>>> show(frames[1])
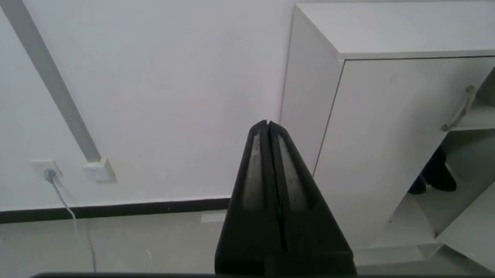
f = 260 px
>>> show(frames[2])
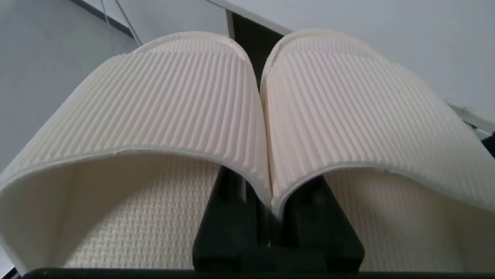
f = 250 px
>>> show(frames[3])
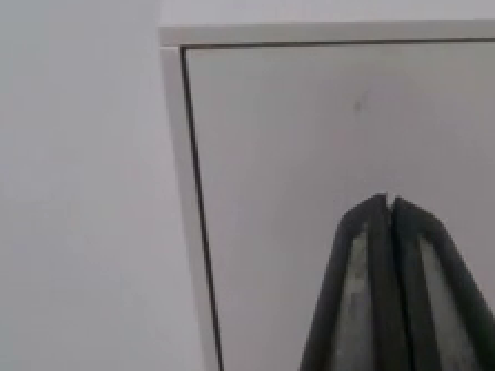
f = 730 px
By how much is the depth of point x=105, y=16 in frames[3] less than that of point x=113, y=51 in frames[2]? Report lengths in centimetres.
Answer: 69.3
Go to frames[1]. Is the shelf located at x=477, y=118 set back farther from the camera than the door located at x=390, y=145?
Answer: yep
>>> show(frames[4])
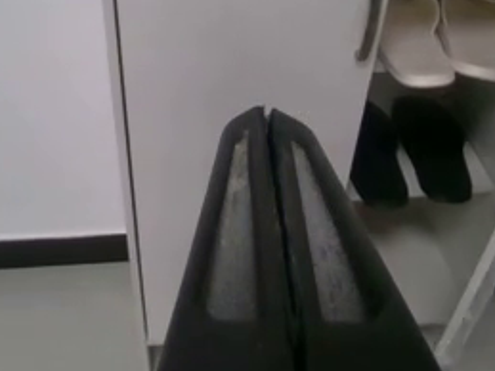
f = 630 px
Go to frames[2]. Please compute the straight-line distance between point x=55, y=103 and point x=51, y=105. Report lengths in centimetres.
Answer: 2.6
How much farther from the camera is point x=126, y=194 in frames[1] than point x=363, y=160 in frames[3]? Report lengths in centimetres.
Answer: 54.1
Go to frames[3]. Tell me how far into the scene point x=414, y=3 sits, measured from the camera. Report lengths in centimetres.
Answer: 34.7
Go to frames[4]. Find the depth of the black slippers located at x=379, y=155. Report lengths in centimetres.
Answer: 89.3
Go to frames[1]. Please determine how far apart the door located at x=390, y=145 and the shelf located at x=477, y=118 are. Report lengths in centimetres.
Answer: 27.2
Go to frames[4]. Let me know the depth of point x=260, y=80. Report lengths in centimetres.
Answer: 60.0
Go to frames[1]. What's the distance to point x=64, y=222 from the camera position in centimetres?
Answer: 97.0
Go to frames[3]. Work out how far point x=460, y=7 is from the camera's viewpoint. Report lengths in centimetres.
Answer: 34.4
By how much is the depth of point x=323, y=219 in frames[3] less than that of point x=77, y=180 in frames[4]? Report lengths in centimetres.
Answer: 61.8
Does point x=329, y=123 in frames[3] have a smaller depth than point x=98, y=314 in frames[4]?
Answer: yep
